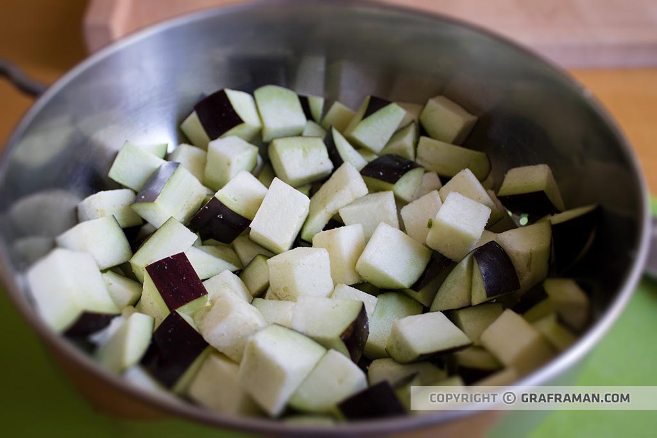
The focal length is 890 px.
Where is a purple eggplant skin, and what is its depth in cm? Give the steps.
Position in the image: (172, 349)
Edge pixels: (158, 380), (187, 321)
Apparent size = √((187 - 158)² + (380 - 321)²) = 66 px
Real size ≈ 2.0 cm
Depth = focal length × real size / apparent size = 890 × 2.0 / 66 = 27.0 cm
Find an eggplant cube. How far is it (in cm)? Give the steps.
Position in the image: (67, 288)
Edge pixels: (29, 269), (117, 311)
Apparent size = √((117 - 29)² + (311 - 269)²) = 98 px
Real size ≈ 2.9 cm
Depth = focal length × real size / apparent size = 890 × 2.9 / 98 = 26.3 cm
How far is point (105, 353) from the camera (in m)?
0.26
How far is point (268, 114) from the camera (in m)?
0.34
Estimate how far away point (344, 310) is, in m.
0.28
